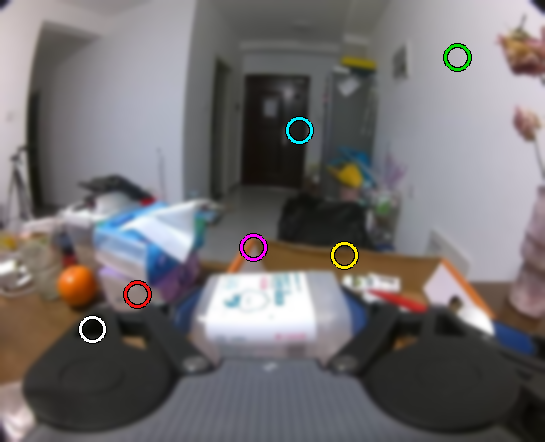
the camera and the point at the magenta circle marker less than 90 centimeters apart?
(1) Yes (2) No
1
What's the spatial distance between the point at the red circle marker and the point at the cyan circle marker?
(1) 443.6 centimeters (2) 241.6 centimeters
1
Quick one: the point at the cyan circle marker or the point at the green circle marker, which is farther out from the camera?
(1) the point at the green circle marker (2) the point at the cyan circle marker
2
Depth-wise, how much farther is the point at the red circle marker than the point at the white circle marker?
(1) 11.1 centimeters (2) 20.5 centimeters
2
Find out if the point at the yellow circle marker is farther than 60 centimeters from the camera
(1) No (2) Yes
1
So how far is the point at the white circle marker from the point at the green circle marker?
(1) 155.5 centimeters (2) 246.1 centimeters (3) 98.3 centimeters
1
